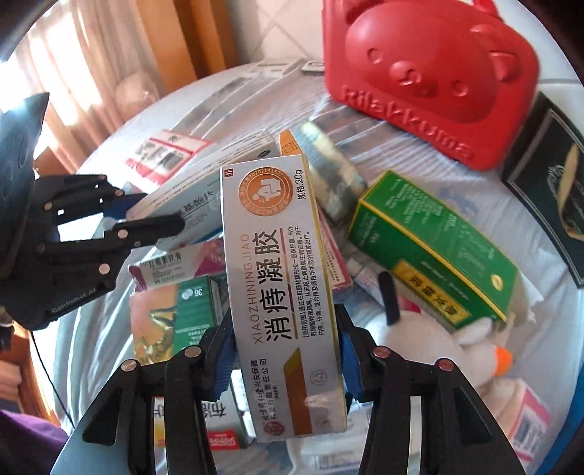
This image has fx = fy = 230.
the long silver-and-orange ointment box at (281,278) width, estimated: 4 centimeters
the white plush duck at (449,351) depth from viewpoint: 12 centimeters
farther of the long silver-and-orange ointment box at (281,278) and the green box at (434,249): The green box
